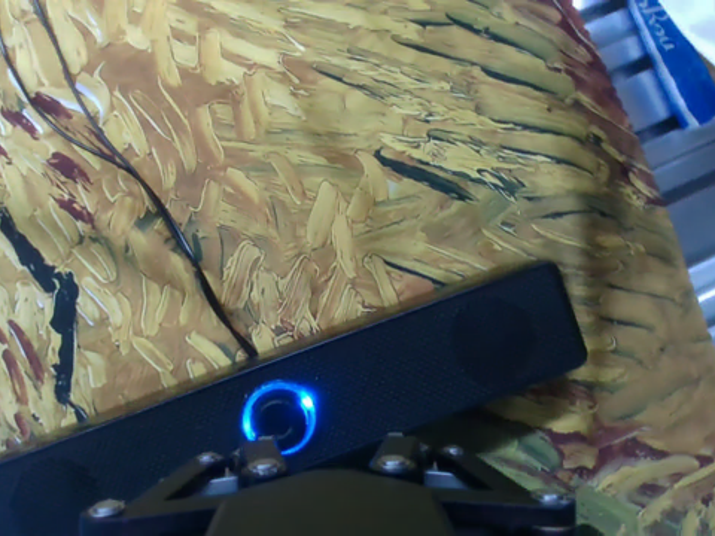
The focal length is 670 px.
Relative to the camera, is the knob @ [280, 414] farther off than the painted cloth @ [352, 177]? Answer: no
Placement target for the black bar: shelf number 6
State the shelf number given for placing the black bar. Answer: The black bar should go on shelf number 6.
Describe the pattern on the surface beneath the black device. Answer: Thick yellow, brown and dark brushstrokes
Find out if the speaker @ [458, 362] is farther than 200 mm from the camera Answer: yes
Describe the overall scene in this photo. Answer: A long black bar-shaped device with a glowing blue ring lies on a surface covered in a painted, brushstroke-like design. Thin dark cables run from the upper left toward the device, and part of a gripper shows at the bottom edge. Silvery-grey and blue objects are partly visible at the upper right.
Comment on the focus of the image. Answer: Slightly soft and blurry
